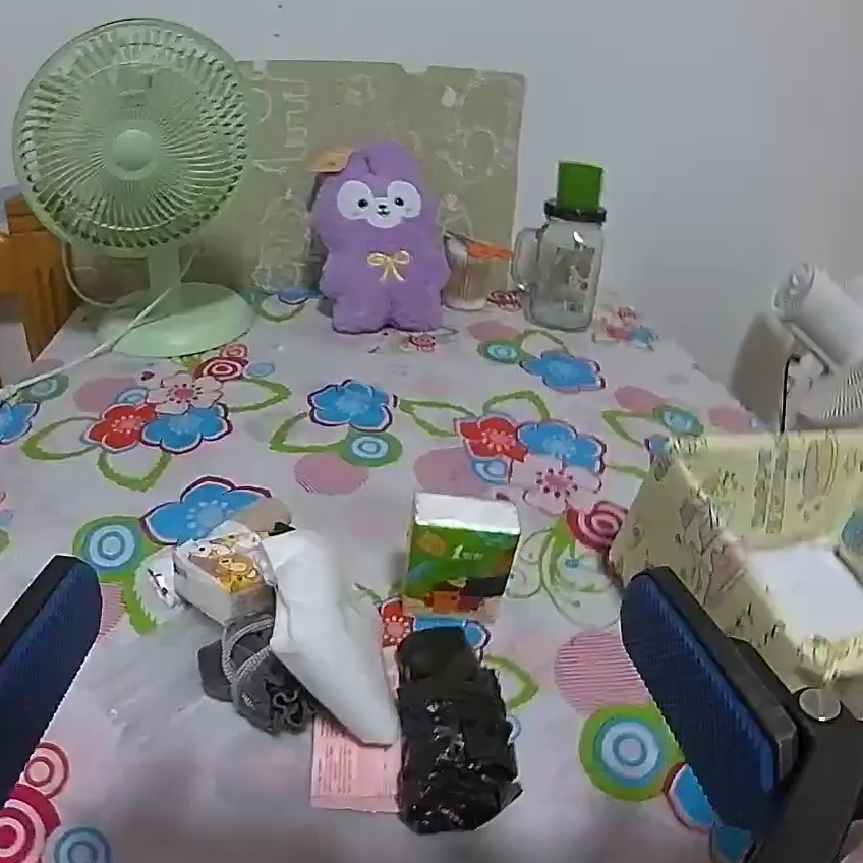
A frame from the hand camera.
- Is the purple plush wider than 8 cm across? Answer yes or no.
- Yes
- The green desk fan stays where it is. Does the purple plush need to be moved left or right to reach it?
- Left
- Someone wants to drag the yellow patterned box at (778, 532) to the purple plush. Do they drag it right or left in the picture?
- Left
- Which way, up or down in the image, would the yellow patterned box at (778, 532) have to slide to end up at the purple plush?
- Up
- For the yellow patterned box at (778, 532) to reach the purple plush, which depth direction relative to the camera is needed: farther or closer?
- Farther
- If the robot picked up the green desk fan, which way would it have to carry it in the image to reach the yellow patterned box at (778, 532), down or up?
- Down
